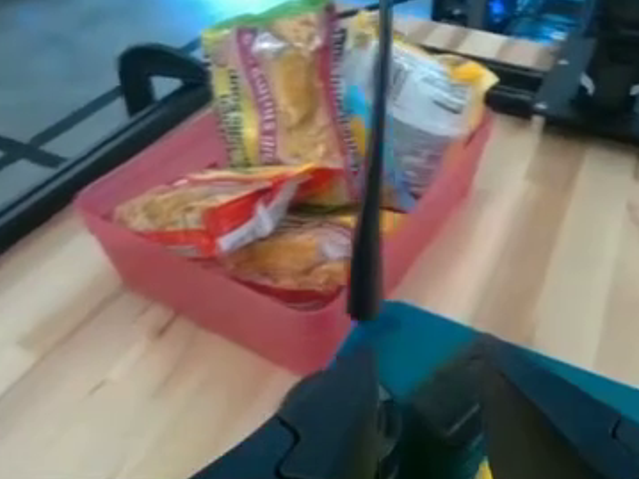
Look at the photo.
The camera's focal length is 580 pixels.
- Which object, point column 177, row 428 or point column 431, row 63, has more distance to the camera?
- point column 431, row 63
- how far away is point column 86, row 100 from point column 328, row 68
- 2.271 metres
- From the camera's point of view, which is nearer: point column 241, row 273 or point column 86, row 100?
- point column 241, row 273
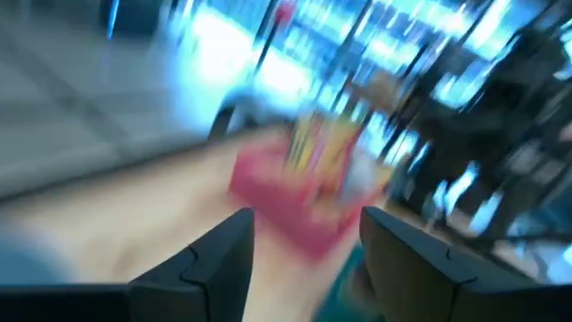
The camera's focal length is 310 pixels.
- Which object, point column 139, row 10 or point column 512, row 100, has more distance to the camera?
- point column 139, row 10
- how far away is point column 264, row 18 from point column 139, row 10
- 1.500 metres
- From the camera's point of view, which is nearer: point column 150, row 124 or point column 261, row 124?
- point column 261, row 124
